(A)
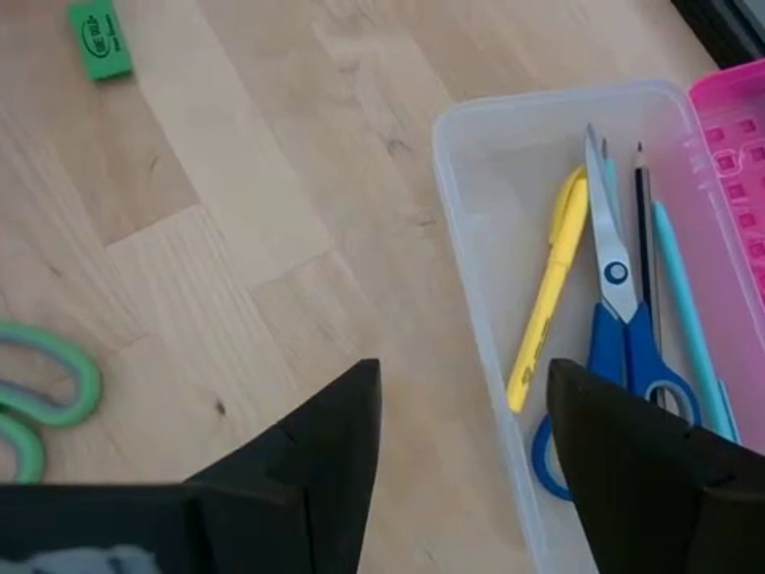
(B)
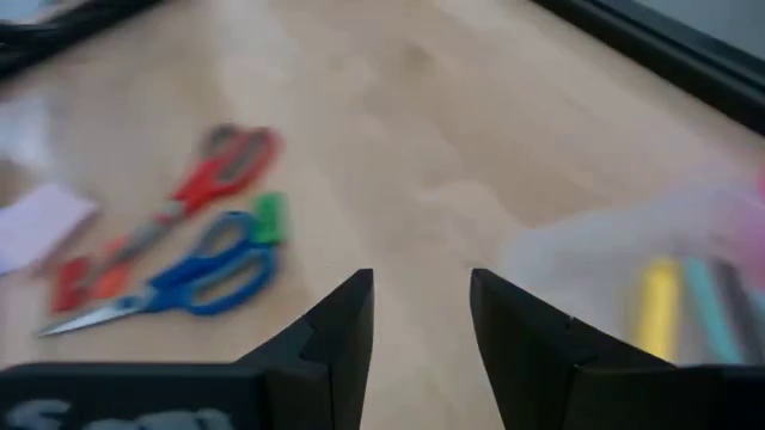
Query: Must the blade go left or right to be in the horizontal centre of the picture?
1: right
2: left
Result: 1
